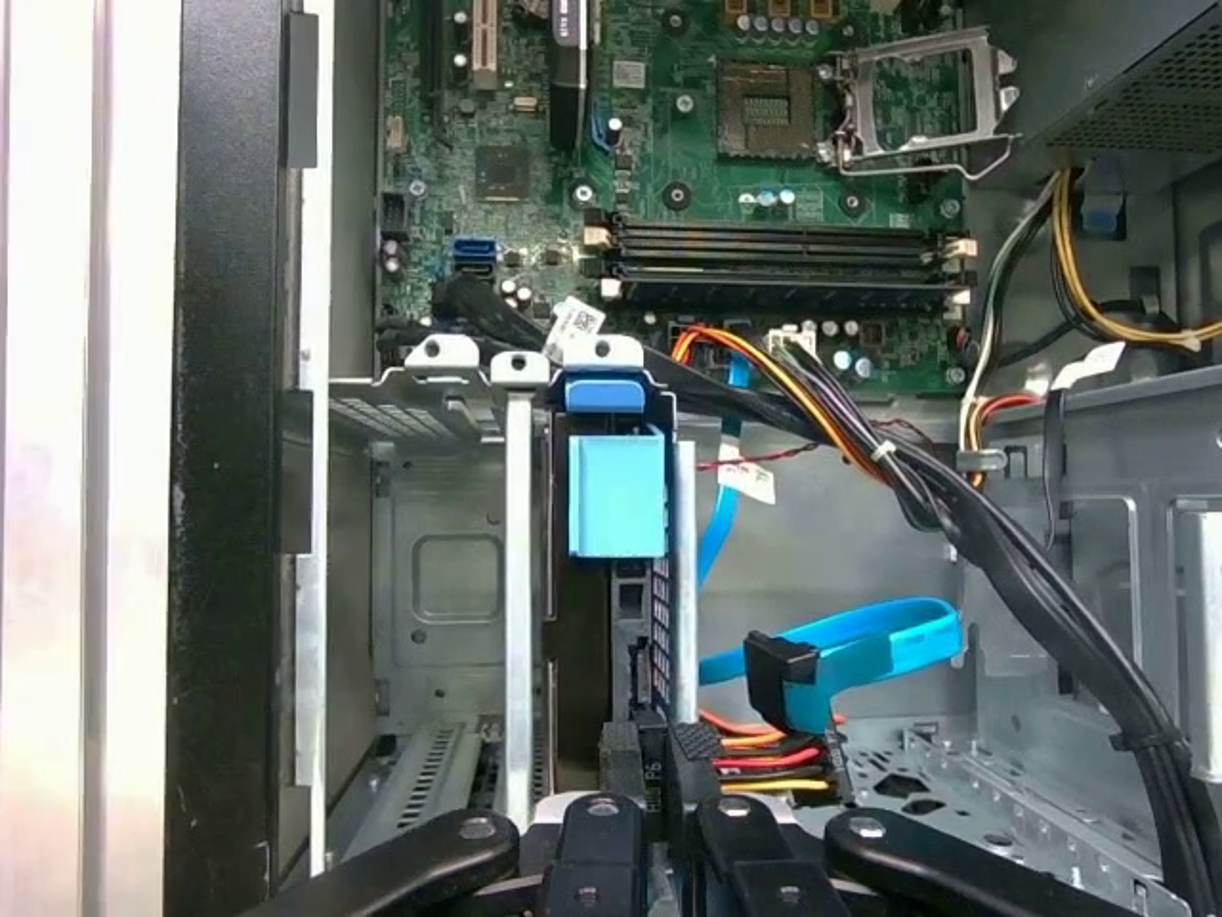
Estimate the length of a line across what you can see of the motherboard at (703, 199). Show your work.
Physical size ≈ 24.0 cm
Endpoints: (380, 199), (961, 199)
Size in pixels = 961 - 380 = 581 px
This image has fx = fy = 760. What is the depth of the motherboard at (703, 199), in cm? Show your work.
Depth = focal length × physical size / size in pixels = 760 × 24.0 / 581 = 31.4 cm
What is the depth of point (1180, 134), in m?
0.286
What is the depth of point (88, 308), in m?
0.137
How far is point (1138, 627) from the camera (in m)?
0.229
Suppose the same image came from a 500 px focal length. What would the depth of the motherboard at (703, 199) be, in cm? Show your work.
Depth = focal length × physical size / size in pixels = 500 × 24.0 / 581 = 20.7 cm
